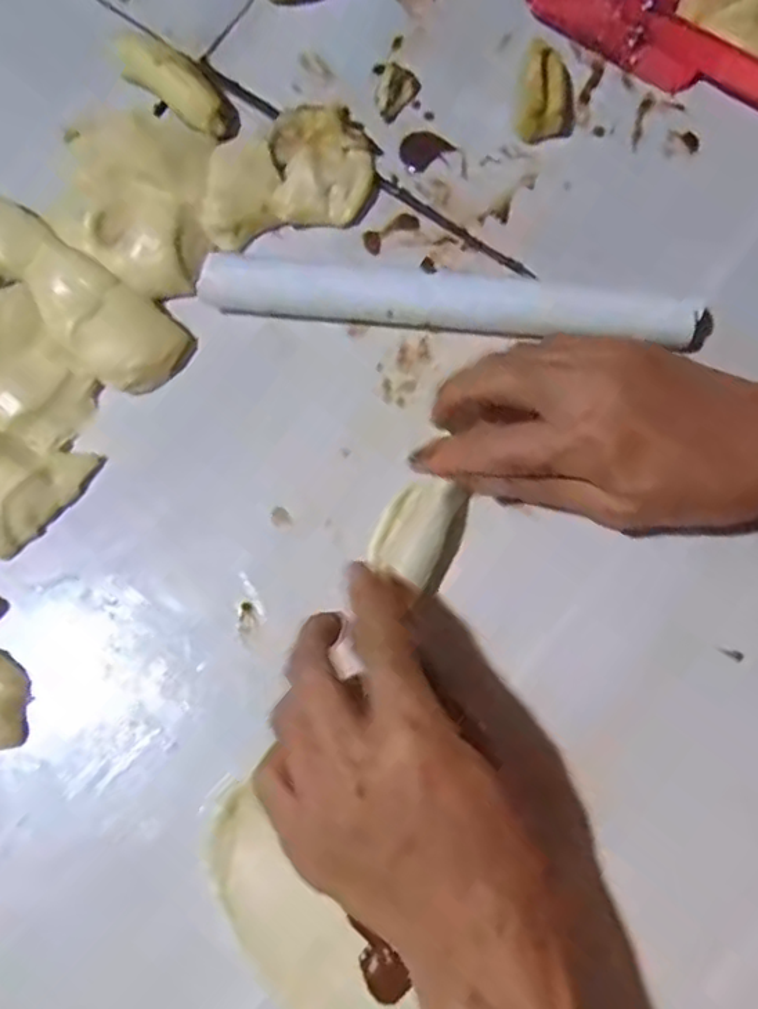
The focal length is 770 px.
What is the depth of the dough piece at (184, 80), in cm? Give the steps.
Edge pixels: (118, 37), (238, 129)
Real size ≈ 7.8 cm
Size in the image = √((238 - 118)² + (129 - 37)²) = 151 px
Depth = focal length · real size / size in the image = 770 · 7.8 / 151 = 39.8 cm
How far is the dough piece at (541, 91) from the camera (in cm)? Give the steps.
Edge pixels: (537, 38), (537, 144)
Real size ≈ 5.3 cm
Size in the image = 144 - 38 = 106 px
Depth = focal length · real size / size in the image = 770 · 5.3 / 106 = 38.5 cm
